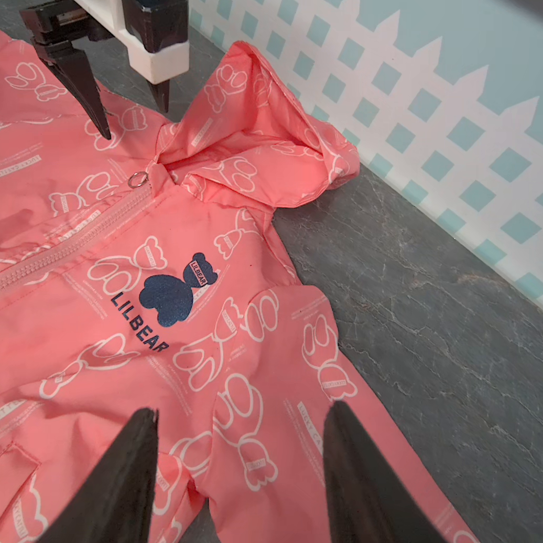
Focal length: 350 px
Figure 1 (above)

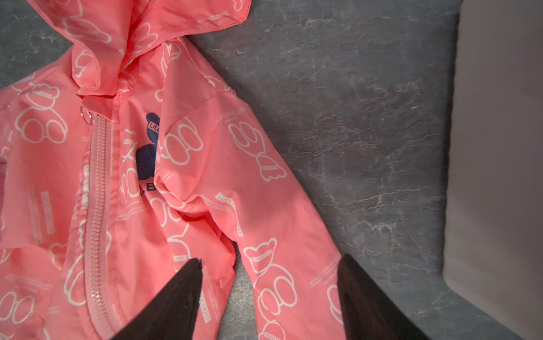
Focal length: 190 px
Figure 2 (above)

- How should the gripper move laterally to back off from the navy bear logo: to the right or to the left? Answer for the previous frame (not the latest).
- right
